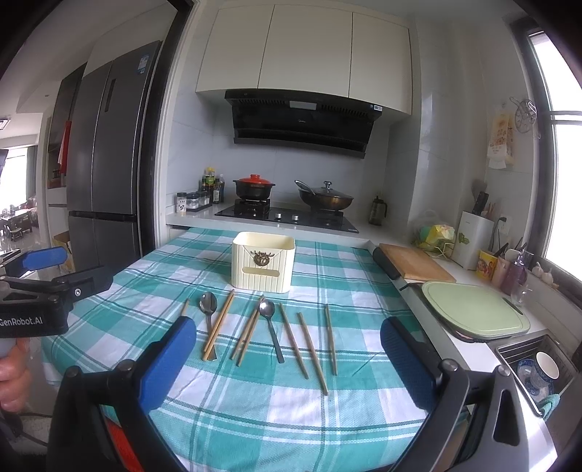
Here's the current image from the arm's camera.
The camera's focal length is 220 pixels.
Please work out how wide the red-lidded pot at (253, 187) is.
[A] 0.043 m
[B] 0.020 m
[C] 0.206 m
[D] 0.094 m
[C]

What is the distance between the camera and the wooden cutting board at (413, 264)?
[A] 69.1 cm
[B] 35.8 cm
[A]

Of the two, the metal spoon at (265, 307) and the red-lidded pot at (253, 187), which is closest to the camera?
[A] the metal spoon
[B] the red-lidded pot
[A]

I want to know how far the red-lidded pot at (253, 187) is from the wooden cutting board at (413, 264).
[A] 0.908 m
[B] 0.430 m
[A]

